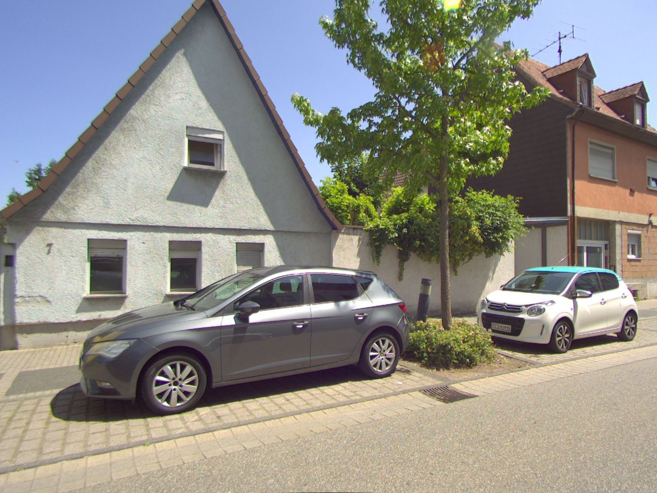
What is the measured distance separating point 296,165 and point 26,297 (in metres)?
5.65

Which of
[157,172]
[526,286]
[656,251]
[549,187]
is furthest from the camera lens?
[656,251]

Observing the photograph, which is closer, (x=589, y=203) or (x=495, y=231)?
(x=495, y=231)

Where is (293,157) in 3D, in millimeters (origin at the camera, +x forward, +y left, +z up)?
(9198, 786, 1938)

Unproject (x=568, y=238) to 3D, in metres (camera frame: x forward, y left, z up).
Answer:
(14.94, -8.91, 0.27)

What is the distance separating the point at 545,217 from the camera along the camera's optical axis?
1430 centimetres

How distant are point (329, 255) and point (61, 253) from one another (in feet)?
17.9

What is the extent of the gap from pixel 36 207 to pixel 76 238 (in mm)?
764

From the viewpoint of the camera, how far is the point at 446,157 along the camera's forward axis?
739 centimetres

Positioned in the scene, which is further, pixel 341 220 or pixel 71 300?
pixel 341 220

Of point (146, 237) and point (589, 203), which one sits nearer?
point (146, 237)

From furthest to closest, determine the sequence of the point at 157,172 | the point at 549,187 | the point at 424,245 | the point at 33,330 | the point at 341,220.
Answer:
1. the point at 549,187
2. the point at 341,220
3. the point at 424,245
4. the point at 157,172
5. the point at 33,330

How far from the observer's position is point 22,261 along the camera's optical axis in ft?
22.7

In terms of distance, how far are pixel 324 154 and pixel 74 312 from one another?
5247 millimetres

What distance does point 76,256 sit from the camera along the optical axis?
24.1ft

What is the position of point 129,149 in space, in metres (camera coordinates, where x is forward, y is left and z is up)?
(7.78, 3.79, 1.78)

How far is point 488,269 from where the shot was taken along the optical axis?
501 inches

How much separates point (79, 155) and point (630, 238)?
2070 centimetres

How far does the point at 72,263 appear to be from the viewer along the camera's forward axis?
24.0 ft

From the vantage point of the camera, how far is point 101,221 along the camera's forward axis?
24.7ft

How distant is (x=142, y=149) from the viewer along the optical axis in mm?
7875

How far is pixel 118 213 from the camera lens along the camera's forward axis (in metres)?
7.66

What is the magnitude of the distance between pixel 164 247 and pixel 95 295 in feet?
4.83
